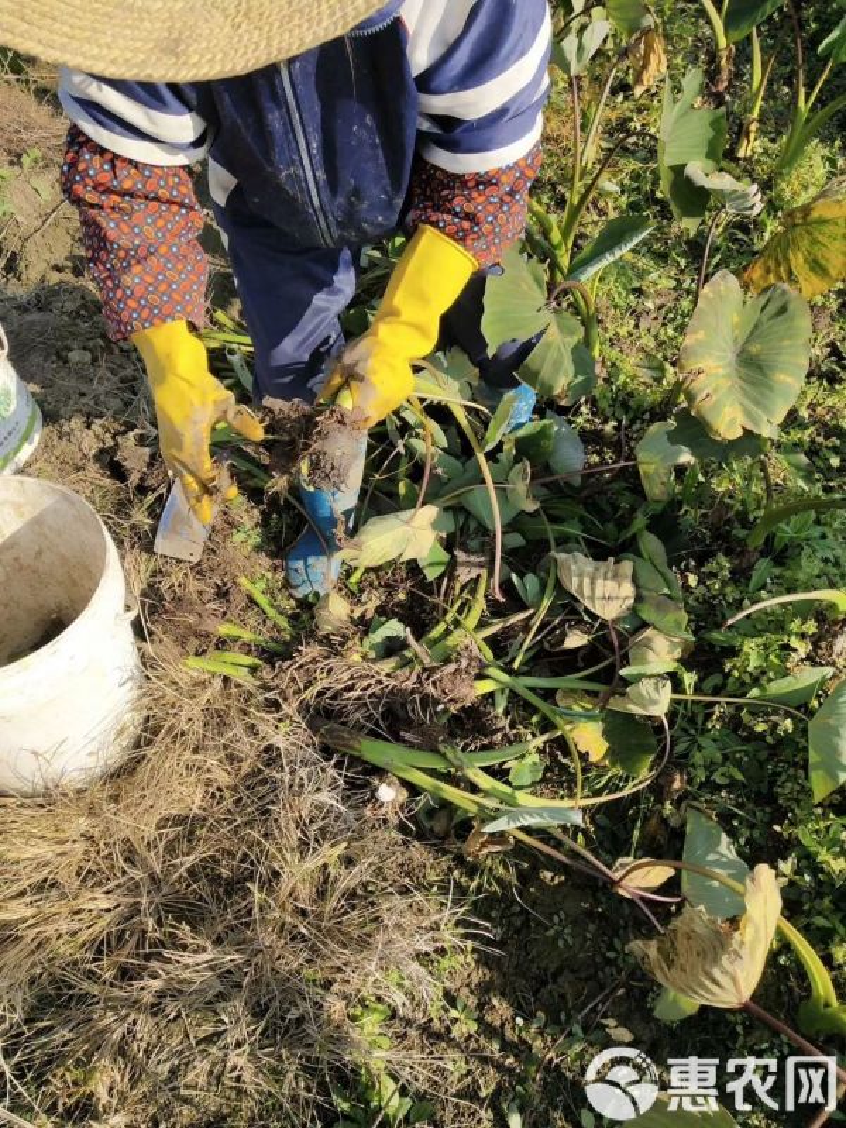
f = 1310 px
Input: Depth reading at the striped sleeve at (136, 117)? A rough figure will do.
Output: about 1.3 m
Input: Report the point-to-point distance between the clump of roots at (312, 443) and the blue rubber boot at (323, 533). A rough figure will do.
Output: about 0.3 m
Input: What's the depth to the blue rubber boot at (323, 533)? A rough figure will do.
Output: about 1.7 m
